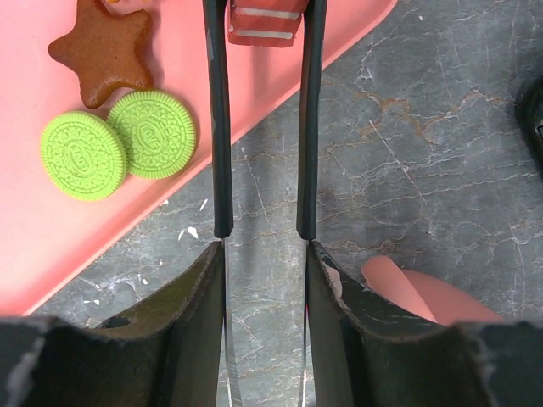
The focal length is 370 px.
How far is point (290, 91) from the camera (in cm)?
17.9
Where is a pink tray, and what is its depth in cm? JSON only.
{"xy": [3, 237], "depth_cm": 19.8}
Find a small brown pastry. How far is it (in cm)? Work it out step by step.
Pixel: (98, 50)
Opposite edges: (50, 54), (143, 54)
Size in pixels = 143 − 50 = 93 px
Physical size ≈ 4.3 cm
Distance from the camera = focal length × physical size / size in pixels = 370 × 4.3 / 93 = 17.1 cm
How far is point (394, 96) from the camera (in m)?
0.20
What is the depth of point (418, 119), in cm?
20.3
